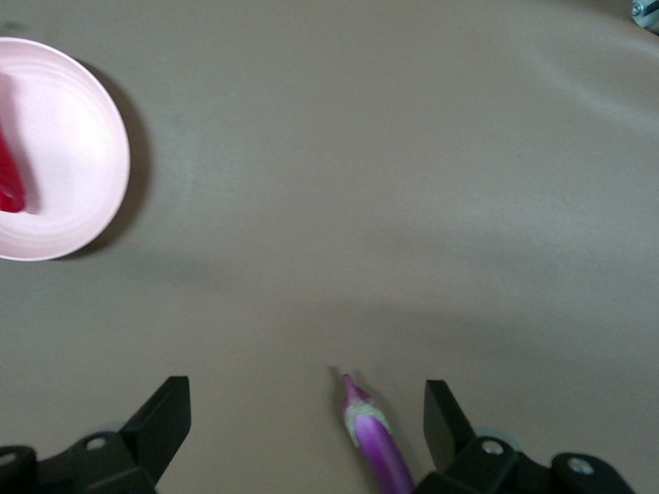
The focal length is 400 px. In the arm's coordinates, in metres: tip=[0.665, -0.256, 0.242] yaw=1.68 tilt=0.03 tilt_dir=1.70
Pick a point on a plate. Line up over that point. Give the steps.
Plate: pixel (60, 118)
Where the gripper would land: (315, 291)
Error right in the image ≈ -0.237 m
Error up in the image ≈ 0.174 m
Image right, in the arm's axes = (cos(yaw), sin(yaw)) = (cos(1.68), sin(1.68)) = (-0.109, 0.994)
Image up, in the arm's axes = (-sin(yaw), cos(yaw)) = (-0.994, -0.109)
Move = error right * image right + error up * image up = -0.237 * (-0.109, 0.994) + 0.174 * (-0.994, -0.109) = (-0.147, -0.255) m
New position = tip + move = (0.665, -0.256) + (-0.147, -0.255) = (0.518, -0.511) m
Distance to move = sqrt((-0.147)^2 + (-0.255)^2) = 0.294 m
Lined up before the move (within 0.02 m)? 0.294 >= 0.02, so no
